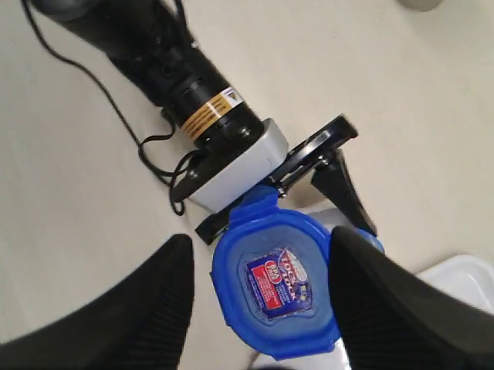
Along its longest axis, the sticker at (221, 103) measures 47 millimeters.
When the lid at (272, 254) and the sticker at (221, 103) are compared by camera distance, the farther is the sticker.
